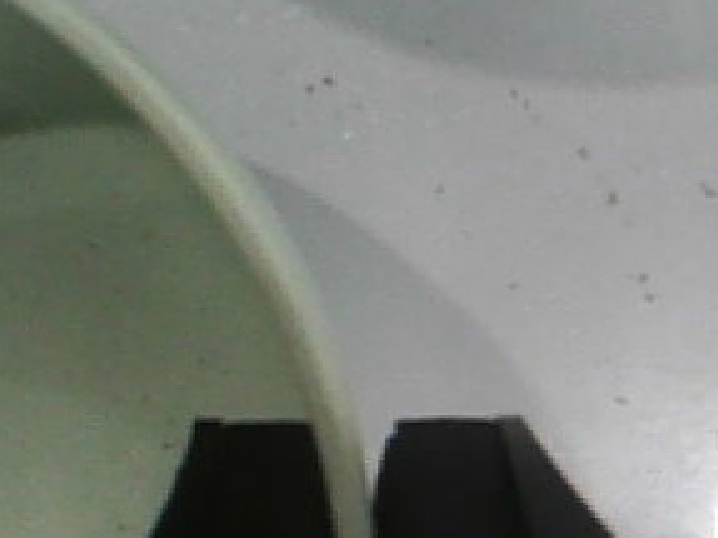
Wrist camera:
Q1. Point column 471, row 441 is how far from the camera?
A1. 0.112 m

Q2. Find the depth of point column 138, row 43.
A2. 0.172 m

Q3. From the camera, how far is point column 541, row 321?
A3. 0.171 m

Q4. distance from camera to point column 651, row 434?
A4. 0.172 m

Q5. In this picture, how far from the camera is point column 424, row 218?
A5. 0.171 m

